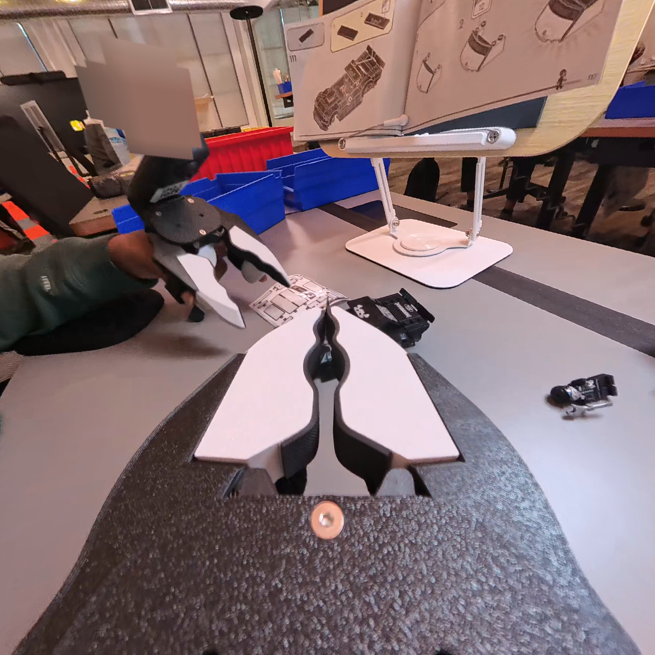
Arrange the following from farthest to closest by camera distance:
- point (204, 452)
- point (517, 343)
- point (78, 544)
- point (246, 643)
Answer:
1. point (517, 343)
2. point (78, 544)
3. point (204, 452)
4. point (246, 643)

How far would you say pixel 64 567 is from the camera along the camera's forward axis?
0.173 meters

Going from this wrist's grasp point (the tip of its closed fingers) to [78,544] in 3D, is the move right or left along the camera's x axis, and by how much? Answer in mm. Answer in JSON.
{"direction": "left", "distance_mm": 165}

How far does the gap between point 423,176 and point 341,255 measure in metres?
2.409

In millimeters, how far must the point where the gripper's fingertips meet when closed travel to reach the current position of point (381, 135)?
309

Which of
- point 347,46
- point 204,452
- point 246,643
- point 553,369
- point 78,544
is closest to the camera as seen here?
point 246,643

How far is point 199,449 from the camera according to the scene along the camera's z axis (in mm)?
65

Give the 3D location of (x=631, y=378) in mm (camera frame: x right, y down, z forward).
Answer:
(246, 42, 222)

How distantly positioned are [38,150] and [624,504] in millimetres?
1684

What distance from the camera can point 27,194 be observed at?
32.43 inches

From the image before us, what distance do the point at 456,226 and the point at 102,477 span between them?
0.587m

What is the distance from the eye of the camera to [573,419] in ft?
0.666

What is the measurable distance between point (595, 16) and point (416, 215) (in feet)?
1.317

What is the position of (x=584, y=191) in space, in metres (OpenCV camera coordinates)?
(2.269, -1.199, 2.429)

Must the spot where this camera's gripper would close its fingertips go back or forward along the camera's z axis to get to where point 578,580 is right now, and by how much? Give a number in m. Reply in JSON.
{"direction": "back", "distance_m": 0.099}

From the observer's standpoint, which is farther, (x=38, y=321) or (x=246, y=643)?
(x=38, y=321)

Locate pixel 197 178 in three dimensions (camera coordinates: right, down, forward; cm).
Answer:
(-37.3, -42.5, 78.7)

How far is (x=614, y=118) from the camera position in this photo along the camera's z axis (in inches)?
46.59

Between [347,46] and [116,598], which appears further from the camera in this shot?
[347,46]

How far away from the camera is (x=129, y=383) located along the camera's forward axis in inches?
11.61

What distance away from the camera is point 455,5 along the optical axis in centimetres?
23.4

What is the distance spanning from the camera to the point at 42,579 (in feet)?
0.557

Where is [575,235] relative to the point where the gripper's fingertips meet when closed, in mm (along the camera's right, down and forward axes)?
(1426, -519, 1436)

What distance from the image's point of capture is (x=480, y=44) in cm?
22.5

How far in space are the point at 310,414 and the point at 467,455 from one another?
0.128 feet

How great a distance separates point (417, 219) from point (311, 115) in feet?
0.897

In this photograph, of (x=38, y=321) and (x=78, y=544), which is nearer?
(x=78, y=544)
